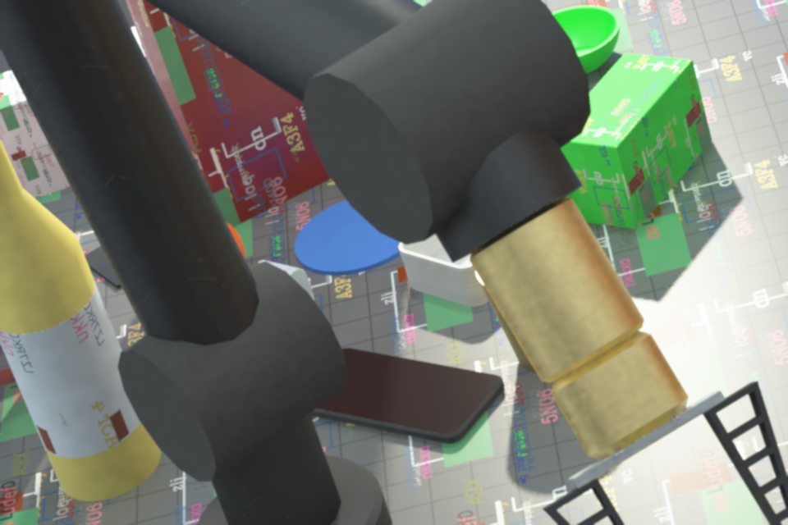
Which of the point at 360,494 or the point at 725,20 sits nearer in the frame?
the point at 360,494

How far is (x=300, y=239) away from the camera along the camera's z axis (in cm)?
224.2

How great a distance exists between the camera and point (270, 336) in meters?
1.804

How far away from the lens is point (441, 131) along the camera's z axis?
1.408 meters

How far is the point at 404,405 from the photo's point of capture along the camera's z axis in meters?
2.018

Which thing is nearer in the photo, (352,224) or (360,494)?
(360,494)

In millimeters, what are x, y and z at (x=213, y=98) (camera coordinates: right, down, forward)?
(-141, -128, 2235)

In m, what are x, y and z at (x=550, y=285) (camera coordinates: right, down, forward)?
(0.078, 0.011, 1.433)

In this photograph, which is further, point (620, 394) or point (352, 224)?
point (352, 224)

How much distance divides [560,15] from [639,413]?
3.198ft

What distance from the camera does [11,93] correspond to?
7.813 ft

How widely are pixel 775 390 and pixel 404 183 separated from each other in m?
0.582

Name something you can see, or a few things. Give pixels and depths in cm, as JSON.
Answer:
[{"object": "coaster", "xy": [342, 243], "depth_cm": 222.2}]

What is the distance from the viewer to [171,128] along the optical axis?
5.810ft

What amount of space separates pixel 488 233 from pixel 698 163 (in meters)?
0.783

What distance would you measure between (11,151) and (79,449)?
44.7 centimetres

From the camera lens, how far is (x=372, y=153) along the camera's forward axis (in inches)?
56.54

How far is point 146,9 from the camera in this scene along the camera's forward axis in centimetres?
217.8
